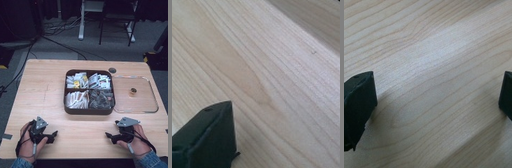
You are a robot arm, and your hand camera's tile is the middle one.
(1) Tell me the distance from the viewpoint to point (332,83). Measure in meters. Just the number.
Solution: 0.113
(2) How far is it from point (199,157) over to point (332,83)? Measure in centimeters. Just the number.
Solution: 7.5
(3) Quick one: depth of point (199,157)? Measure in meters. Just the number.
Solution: 0.065
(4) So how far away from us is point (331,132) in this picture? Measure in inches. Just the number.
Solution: 3.9
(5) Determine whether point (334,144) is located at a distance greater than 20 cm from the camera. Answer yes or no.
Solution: No.
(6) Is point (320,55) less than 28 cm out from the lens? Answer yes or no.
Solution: Yes.
